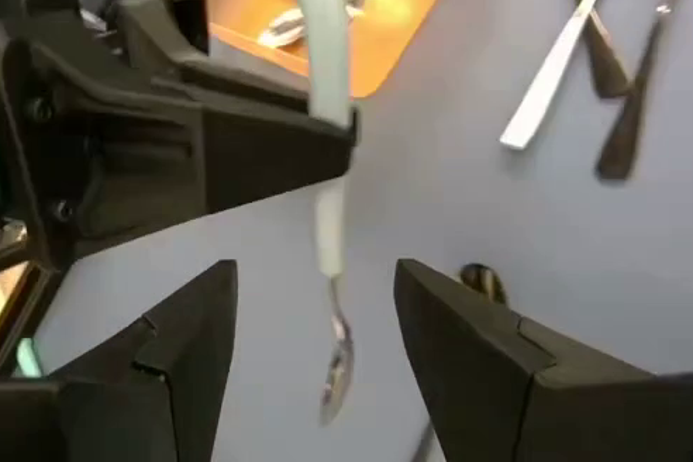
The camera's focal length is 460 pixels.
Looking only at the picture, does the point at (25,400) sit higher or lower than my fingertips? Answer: Lower
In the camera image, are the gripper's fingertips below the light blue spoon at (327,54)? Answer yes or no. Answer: Yes
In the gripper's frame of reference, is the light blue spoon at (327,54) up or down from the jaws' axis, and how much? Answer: 2.0 in up
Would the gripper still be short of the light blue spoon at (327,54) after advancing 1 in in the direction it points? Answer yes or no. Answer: No
